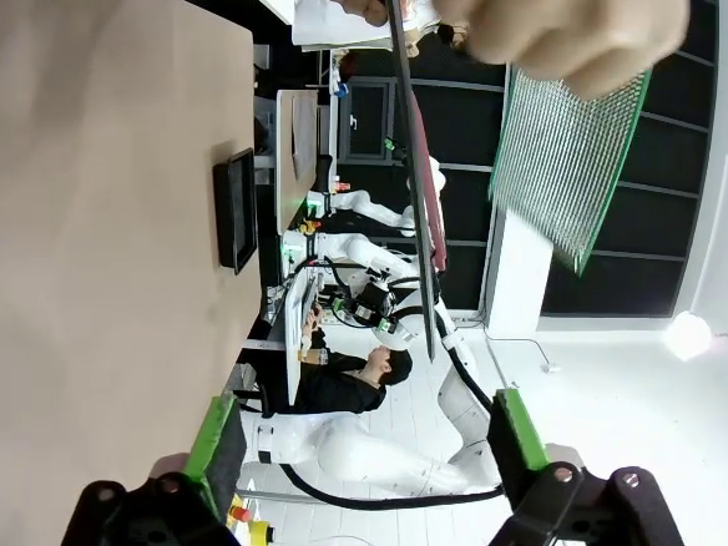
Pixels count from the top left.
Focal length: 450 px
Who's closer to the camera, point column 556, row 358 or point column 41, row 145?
point column 41, row 145

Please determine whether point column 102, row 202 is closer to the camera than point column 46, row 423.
no

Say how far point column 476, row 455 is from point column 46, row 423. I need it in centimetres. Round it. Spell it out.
eighty-five centimetres

